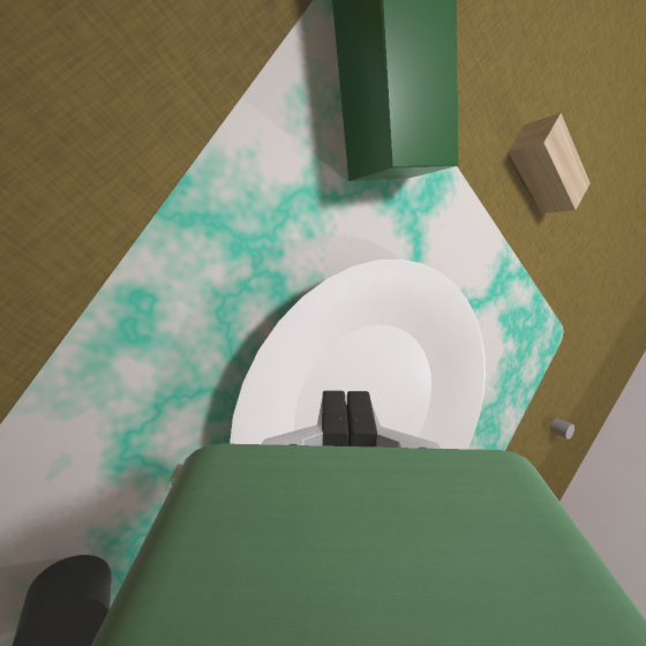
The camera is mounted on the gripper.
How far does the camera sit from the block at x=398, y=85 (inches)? About 7.5 inches
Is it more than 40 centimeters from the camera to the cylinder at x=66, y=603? No
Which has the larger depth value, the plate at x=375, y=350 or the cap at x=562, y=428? The cap
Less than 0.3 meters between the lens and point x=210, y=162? Yes
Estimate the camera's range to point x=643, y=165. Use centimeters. About 44.7 centimeters
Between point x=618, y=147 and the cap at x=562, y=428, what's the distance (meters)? About 0.347 meters
